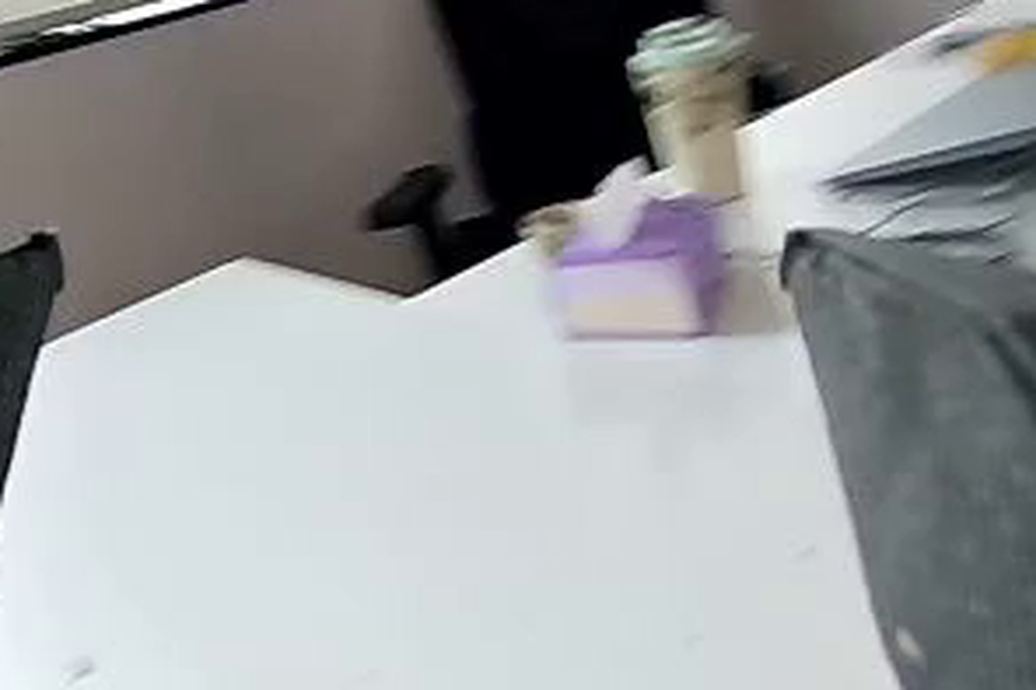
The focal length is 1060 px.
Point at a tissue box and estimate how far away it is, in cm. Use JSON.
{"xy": [656, 285], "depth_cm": 68.7}
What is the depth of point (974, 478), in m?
0.071
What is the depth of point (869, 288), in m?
0.086
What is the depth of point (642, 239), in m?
0.703
